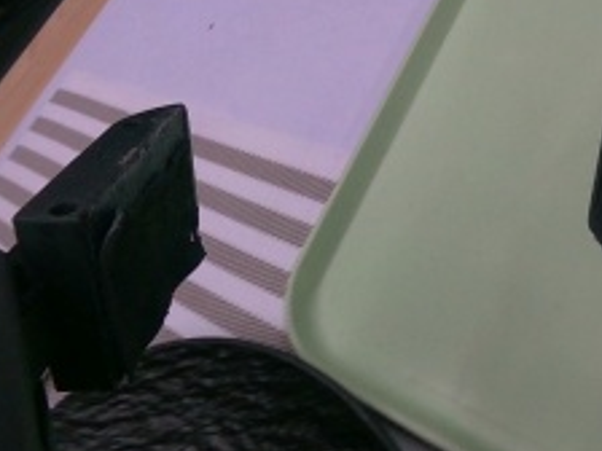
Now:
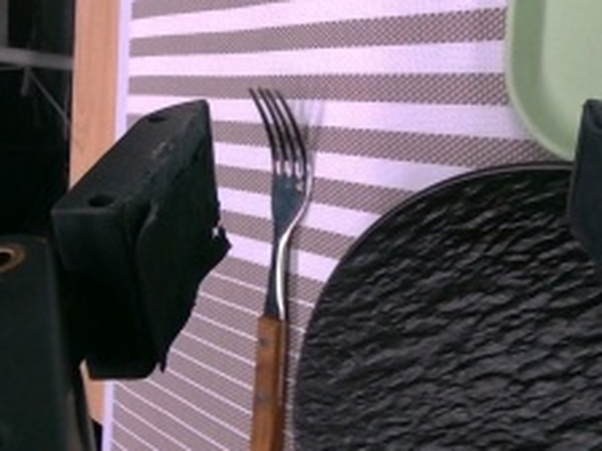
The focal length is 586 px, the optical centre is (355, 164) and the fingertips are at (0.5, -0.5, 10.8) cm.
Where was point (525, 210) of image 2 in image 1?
[255, 385]
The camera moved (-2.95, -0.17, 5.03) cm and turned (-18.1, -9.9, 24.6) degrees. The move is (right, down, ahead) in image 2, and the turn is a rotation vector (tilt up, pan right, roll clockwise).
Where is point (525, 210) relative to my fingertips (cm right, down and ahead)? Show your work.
Same point in image 1: (255, 385)
Lens distortion: small
With the camera's turn undone = (255, 385) rotated by (18.1, 9.9, -24.6) degrees = (414, 193)
Disparity in x = 414 - 525 = -111 px
Pixels from centre = 414 - 355 = 59 px
Depth = (focal length * move right - pixels from centre * move ahead) / disparity = (586 * (-2.95) - 59 * 5.03) / (-111) = (-1728.7 - 296.77) / (-111) = -2025.47 / (-111) = 18.2 cm
Right of the camera = (x - centre x) * depth / focal length = (525 - 355) * 18.2 / 586 = 5.3 cm
Down from the camera = (y - centre y) * depth / focal length = (210 - 164) * 18.2 / 586 = 1.4 cm
From the fingertips = (right, down, depth) - fingertips = (5.3, 1.4, 18.2) - (0.5, -0.5, 10.8) = (4.8, 1.9, 7.4) cm
Between the fingers? no
